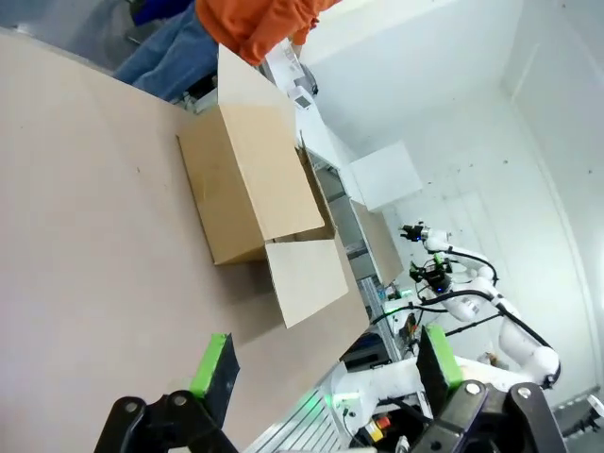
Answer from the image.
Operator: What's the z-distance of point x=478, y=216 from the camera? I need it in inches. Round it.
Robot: 112 in.
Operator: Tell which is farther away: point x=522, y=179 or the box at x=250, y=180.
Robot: Point x=522, y=179.
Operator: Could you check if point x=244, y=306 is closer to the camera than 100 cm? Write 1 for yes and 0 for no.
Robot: 1
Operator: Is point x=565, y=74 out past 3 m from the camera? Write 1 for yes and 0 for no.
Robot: 0
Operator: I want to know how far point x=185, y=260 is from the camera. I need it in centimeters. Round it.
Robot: 48 cm.
